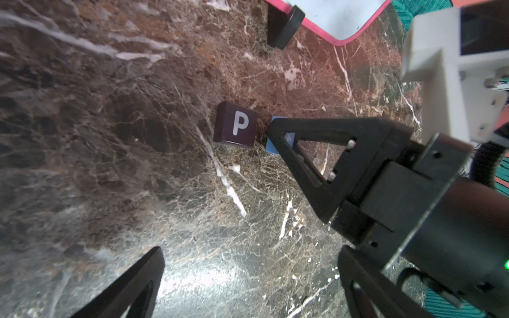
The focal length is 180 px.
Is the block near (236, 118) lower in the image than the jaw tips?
no
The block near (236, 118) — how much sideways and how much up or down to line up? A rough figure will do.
1 cm left, 5 cm up
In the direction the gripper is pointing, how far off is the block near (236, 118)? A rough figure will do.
7 cm
